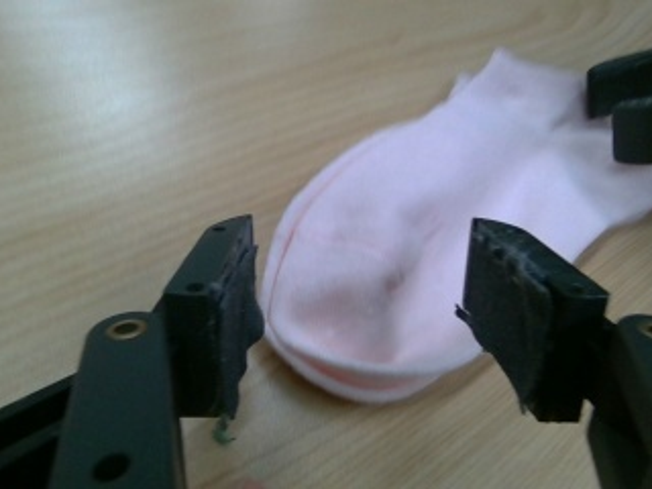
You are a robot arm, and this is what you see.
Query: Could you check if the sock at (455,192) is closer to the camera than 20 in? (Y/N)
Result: Y
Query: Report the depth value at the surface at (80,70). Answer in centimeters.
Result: 17.3 cm.
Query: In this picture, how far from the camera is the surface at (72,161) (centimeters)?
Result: 14.4 cm or so.
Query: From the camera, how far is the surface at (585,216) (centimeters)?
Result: Roughly 17.3 cm.
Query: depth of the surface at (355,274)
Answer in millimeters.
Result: The camera is 118 mm from the surface at (355,274).
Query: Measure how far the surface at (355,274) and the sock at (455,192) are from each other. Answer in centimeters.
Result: Somewhere around 6.6 cm.
